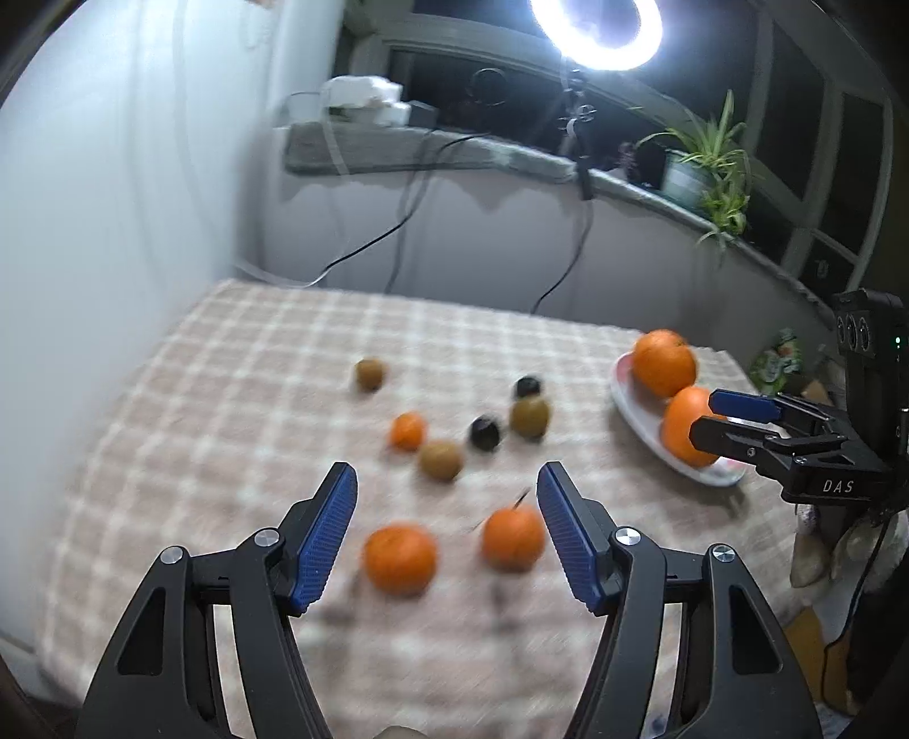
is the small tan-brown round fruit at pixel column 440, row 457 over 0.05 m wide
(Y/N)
N.

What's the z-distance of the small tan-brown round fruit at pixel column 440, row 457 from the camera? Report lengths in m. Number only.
0.214

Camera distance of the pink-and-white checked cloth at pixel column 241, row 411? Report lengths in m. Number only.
0.232

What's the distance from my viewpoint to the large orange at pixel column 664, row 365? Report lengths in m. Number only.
0.278

